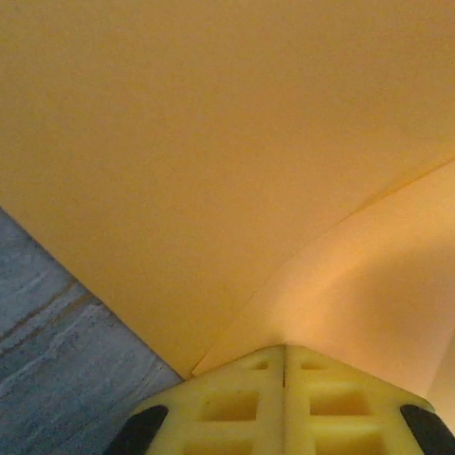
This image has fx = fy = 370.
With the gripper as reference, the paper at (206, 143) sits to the left.
